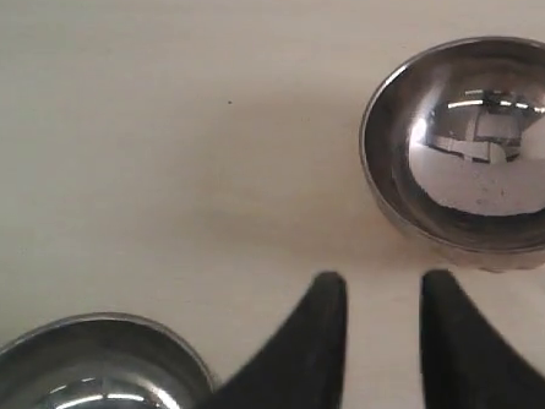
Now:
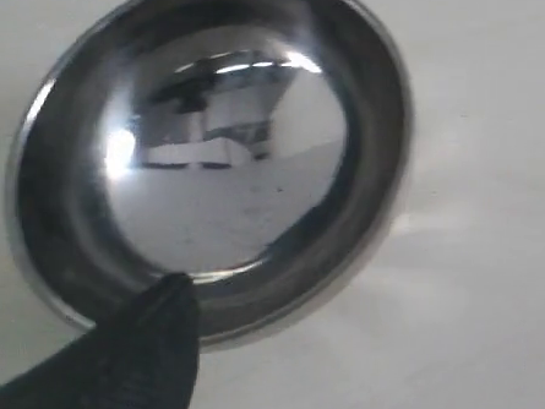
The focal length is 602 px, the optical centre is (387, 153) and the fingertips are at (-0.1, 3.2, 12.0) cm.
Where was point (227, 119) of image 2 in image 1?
[492, 131]
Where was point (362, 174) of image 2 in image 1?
out of view
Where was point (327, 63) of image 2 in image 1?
out of view
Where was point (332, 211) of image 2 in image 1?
out of view
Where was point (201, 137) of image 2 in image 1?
[473, 139]
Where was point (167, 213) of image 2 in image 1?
[441, 179]
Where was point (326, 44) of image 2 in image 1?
out of view
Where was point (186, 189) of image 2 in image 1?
[456, 168]
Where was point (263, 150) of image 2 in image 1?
[514, 154]
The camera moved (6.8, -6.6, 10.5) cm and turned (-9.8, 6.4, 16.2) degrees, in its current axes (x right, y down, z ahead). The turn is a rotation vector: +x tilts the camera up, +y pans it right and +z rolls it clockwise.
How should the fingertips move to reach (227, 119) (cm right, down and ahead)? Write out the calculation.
Match in image 1: (492, 131)
Lens distortion: small
With the camera's turn undone = (492, 131) rotated by (9.8, -6.4, -16.2) degrees = (401, 9)
Shift in x = 401 - 227 = 174 px
Pixels from centre = 401 - 387 = 14 px
Depth = (focal length * move right - pixels from centre * move ahead) / shift = (602 * 6.8 - 14 * 10.5) / 174 = (4093.6 - 147) / 174 = 3946.6 / 174 = 22.7 cm
Right of the camera = (x - centre x) * depth / focal length = (227 - 387) * 22.7 / 602 = -6.0 cm
Down from the camera = (y - centre y) * depth / focal length = (119 - 153) * 22.7 / 602 = -1.3 cm
From the fingertips = (right, down, depth) - fingertips = (-6.0, -1.3, 22.7) - (-0.1, 3.2, 12.0) = (-5.9, -4.5, 10.7) cm
Is that point where the fingertips would close? no
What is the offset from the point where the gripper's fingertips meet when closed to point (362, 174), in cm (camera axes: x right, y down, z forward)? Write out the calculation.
Match in image 1: out of view, so can't triangulate
Depth by eye ≈ 20.8 cm
Right of the camera = (x - centre x) * depth / focal length = (362 - 387) * 20.8 / 602 = -0.9 cm
Down from the camera = (y - centre y) * depth / focal length = (174 - 153) * 20.8 / 602 = 0.7 cm
From the fingertips = (right, down, depth) - fingertips = (-0.9, 0.7, 20.8) - (-0.1, 3.2, 12.0) = (-0.8, -2.5, 8.8) cm
Is that point where the fingertips would close? no
